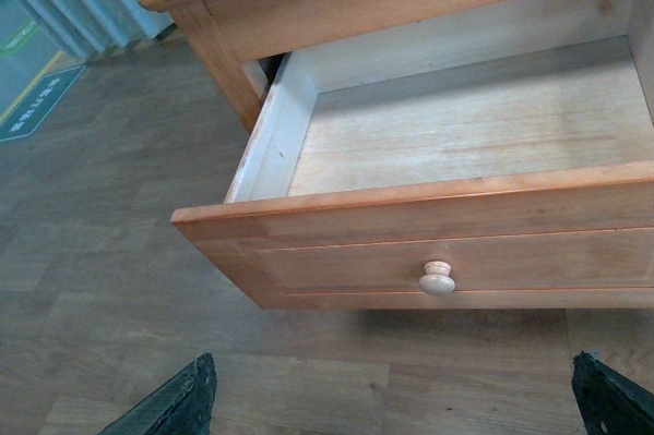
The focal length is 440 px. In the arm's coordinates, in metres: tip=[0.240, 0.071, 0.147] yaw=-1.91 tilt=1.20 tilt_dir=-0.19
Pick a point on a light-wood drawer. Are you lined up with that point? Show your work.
Light-wood drawer: pixel (459, 256)
Going straight down, the gripper lands: below the picture
Error right in the picture ≈ 0.014 m
Error up in the picture ≈ 0.143 m
Picture right, in the arm's axes = (cos(yaw), sin(yaw)) = (cos(-1.91), sin(-1.91)) = (-0.333, -0.943)
Picture up, in the arm's axes = (-sin(yaw), cos(yaw)) = (0.943, -0.333)
Move = error right · picture right + error up · picture up = 0.014 · (-0.333, -0.943) + 0.143 · (0.943, -0.333) = (0.130, -0.061) m
Goal = tip + move = (0.240, 0.071) + (0.130, -0.061) = (0.370, 0.010) m
Distance to move = √(0.130² + (-0.061)²) = 0.144 m
Lined up (within 0.02 m)? 0.144 ≥ 0.02, so no
